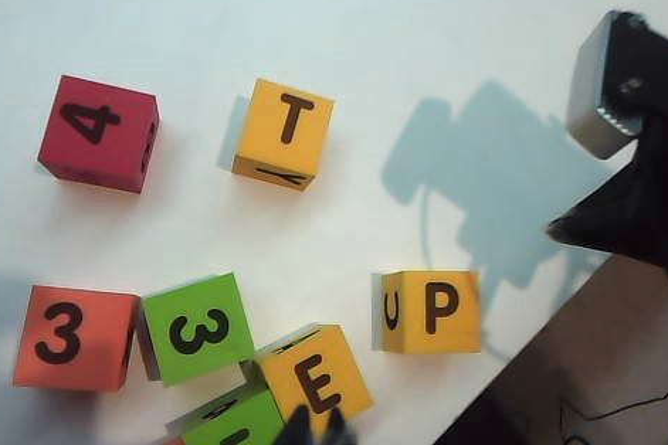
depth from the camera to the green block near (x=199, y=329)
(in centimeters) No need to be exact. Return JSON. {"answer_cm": 36}
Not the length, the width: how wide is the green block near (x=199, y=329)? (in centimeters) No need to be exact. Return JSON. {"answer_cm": 5}
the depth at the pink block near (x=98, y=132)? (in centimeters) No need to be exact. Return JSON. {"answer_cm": 36}
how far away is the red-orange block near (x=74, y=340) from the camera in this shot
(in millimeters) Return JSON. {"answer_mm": 338}
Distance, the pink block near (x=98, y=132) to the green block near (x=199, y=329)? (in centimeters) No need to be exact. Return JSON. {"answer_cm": 12}
